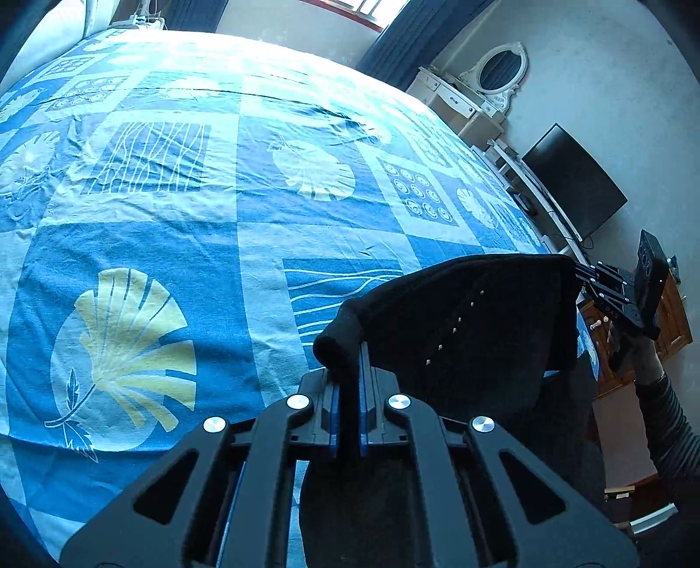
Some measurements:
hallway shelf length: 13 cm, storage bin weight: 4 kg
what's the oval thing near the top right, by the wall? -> It's a mirror with a white ornate frame.
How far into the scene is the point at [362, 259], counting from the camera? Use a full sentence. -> The point at [362, 259] sits 287 mm from the camera.
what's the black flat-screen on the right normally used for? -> It's normally used for displaying video or other on-screen content.
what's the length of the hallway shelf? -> The hallway shelf is 13 cm long.
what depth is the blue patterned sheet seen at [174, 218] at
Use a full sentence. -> The picture puts the blue patterned sheet seen at [174, 218] at a depth of 200 mm.
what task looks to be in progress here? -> Folding or spreading a black garment
